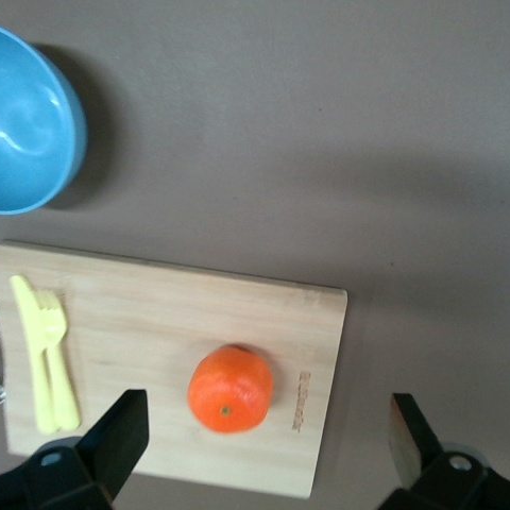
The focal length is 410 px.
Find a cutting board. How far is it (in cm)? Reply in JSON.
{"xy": [147, 319], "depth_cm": 38.4}
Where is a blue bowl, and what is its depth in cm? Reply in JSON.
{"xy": [19, 126], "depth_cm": 33.9}
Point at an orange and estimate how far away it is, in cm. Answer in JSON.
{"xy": [232, 381], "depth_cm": 34.1}
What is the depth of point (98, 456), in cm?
11.5
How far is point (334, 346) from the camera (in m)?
0.384
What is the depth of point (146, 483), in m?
0.461
